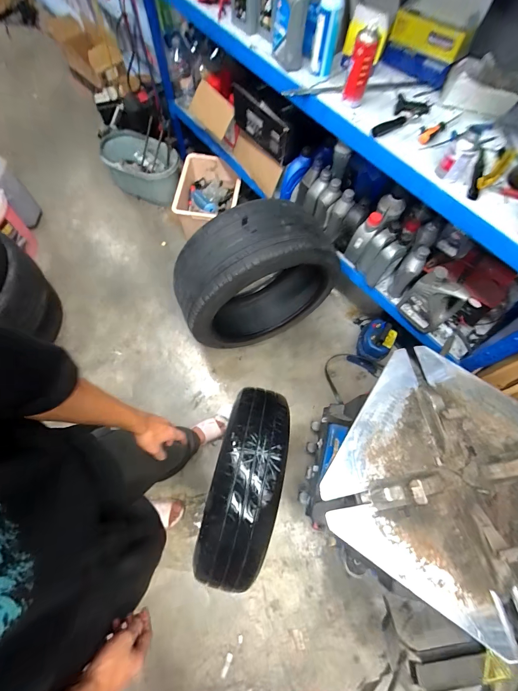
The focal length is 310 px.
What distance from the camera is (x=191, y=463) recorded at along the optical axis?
134.9cm

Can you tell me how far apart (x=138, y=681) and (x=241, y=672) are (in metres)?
0.364

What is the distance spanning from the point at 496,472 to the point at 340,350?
3.012 feet

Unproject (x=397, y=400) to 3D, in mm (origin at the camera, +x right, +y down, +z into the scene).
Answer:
(337, 134, 747)

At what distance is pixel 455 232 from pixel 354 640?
5.123 feet

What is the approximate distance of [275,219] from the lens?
3.305 ft

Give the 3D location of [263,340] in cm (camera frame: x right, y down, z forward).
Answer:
(2.2, -2.6, 154.1)

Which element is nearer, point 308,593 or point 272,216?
point 272,216

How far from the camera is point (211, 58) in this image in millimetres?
1434

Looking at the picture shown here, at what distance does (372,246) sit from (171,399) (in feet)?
3.598

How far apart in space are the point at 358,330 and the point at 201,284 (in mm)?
936

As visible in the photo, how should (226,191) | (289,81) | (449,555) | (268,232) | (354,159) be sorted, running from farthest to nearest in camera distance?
1. (226,191)
2. (354,159)
3. (289,81)
4. (268,232)
5. (449,555)

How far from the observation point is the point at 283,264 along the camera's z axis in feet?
3.301

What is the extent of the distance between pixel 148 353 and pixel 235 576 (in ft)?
3.460

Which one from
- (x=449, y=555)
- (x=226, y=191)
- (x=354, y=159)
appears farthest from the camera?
(x=226, y=191)

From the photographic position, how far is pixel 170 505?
4.111ft

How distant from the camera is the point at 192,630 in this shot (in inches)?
45.03

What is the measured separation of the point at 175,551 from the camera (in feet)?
4.028

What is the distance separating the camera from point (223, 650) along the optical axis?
1124 millimetres

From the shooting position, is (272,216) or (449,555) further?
(272,216)

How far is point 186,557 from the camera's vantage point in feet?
4.013

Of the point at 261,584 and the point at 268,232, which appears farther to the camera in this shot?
the point at 261,584

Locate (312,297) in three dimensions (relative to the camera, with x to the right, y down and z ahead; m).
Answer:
(0.245, -0.222, 1.413)
